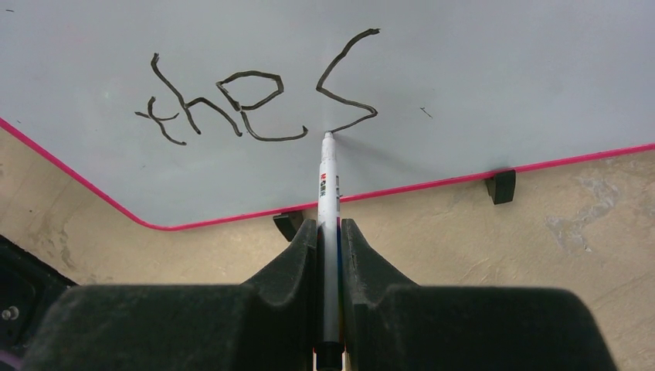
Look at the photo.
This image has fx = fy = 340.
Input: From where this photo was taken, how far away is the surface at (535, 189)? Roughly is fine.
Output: 25 centimeters.
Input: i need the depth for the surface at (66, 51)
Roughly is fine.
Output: 16 centimeters.
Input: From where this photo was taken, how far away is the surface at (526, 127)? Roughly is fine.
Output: 19 centimeters.
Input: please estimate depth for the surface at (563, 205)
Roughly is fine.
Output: 25 centimeters.
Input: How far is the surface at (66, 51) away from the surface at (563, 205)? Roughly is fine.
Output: 32 centimeters.
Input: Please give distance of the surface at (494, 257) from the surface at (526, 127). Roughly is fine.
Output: 11 centimeters.
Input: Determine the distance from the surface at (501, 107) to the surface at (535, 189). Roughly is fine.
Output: 10 centimeters.
